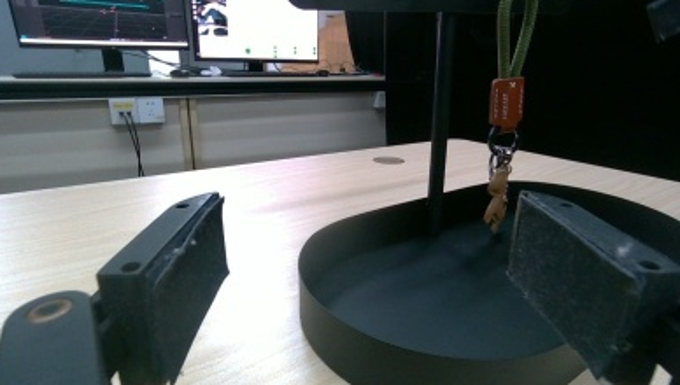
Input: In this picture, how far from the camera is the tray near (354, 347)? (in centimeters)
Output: The tray near (354, 347) sits 16.0 cm from the camera.
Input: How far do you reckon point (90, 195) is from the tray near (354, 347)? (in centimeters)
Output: The real-world distance between point (90, 195) and the tray near (354, 347) is approximately 38.2 cm.
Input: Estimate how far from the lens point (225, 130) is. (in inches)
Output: The z-distance from the camera to point (225, 130) is 57.0 in.
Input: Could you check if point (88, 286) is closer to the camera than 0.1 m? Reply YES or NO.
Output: NO
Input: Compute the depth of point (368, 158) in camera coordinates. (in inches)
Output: The estimated depth of point (368, 158) from the camera is 23.3 in.
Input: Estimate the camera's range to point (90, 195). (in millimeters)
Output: In camera coordinates, point (90, 195) has a depth of 410 mm.
